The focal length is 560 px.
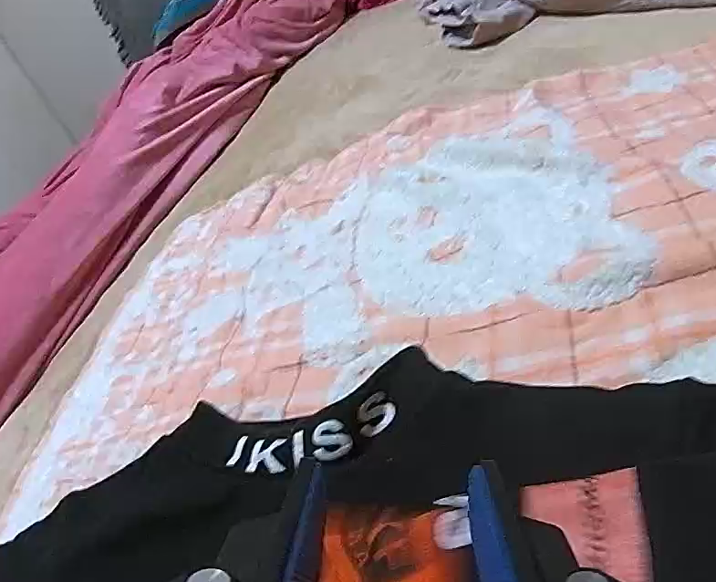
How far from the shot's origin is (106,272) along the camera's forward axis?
2.375ft

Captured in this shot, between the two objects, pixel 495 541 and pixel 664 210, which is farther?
pixel 664 210

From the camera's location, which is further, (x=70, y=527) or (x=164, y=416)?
(x=164, y=416)

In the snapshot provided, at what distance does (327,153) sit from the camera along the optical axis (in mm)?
634

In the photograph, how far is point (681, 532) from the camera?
0.14m

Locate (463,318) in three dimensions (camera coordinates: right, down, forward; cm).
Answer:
(5.7, 1.5, 29.9)

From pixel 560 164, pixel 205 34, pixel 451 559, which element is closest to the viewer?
pixel 451 559

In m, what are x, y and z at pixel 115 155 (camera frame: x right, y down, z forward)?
(-0.382, -0.218, 0.806)

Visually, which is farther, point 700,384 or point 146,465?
point 146,465

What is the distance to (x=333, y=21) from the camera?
1428 millimetres

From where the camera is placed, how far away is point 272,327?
0.39 metres

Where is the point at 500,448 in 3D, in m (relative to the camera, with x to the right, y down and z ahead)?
(0.056, 0.061, 0.208)

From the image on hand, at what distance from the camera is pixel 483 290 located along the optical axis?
0.31 metres

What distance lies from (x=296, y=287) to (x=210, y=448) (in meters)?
0.15

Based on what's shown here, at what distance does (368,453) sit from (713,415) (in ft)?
0.48

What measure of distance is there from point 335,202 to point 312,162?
0.15 m

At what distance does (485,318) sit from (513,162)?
158 millimetres

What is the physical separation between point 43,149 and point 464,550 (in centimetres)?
297.8

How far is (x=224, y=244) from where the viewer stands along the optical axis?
54.6cm

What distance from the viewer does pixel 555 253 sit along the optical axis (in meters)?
0.30

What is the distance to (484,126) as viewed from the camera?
1.525ft

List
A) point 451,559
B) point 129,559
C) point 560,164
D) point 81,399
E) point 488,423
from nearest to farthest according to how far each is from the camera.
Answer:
point 451,559, point 488,423, point 129,559, point 560,164, point 81,399

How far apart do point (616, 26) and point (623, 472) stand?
571 millimetres
